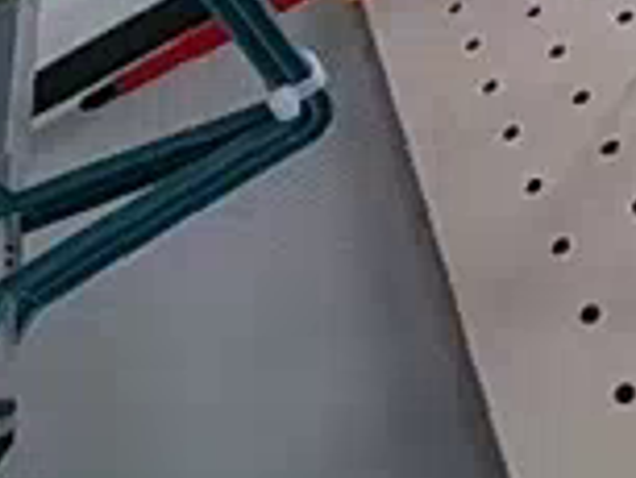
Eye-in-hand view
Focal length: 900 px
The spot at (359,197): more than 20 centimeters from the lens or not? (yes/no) yes
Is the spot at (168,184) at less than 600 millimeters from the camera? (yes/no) yes
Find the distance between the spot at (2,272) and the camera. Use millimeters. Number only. 277
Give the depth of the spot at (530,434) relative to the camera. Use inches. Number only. 10.2
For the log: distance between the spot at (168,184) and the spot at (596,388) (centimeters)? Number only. 13.5
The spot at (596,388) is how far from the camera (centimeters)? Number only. 25.5
